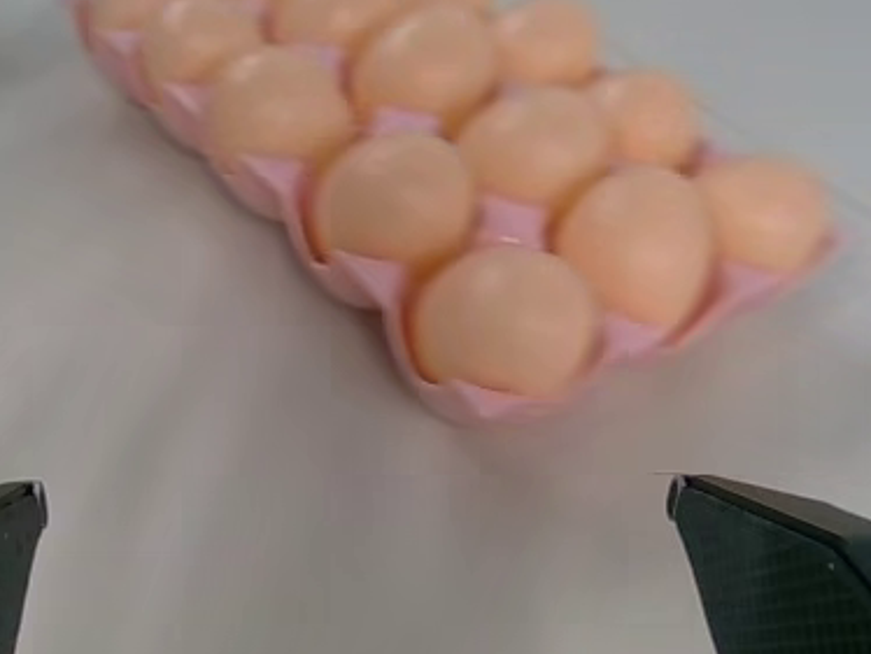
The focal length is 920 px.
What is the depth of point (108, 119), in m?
0.320
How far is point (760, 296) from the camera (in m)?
0.241
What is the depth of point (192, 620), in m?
0.192
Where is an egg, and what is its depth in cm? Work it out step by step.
Pixel: (639, 238)
Opposite edges: (596, 184), (700, 303)
Apparent size = √((700 − 596)² + (303 − 184)²) = 158 px
Physical size ≈ 3.9 cm
Depth = focal length × physical size / apparent size = 920 × 3.9 / 158 = 22.7 cm
